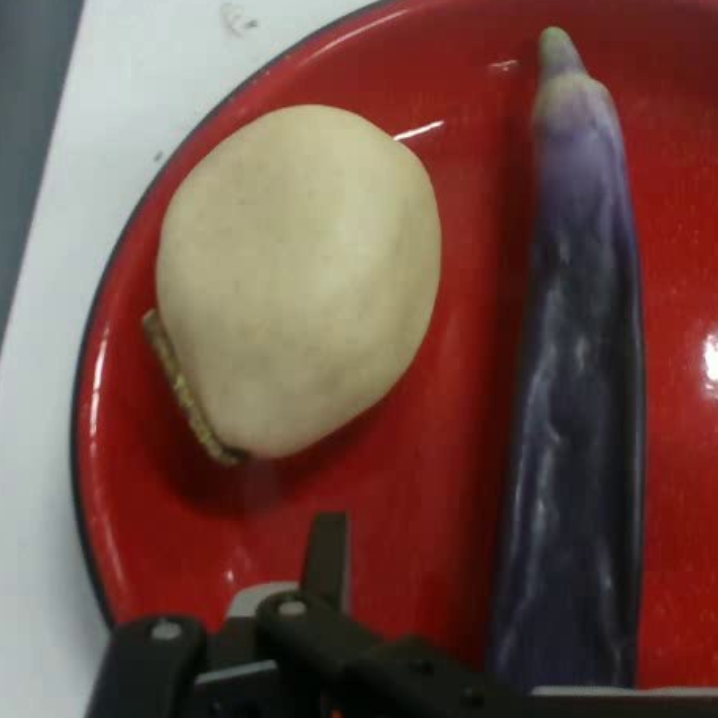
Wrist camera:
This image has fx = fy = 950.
Prompt: Is the pale yellow rounded potato's width bigger than 60 millimeters? Return a boolean.
Response: true

Prompt: How far away does the pale yellow rounded potato sit from the point where this was shot? (Unit: mm) Roughly is fine. Answer in a sentence.
Response: From the lens, the pale yellow rounded potato is about 222 millimeters away.

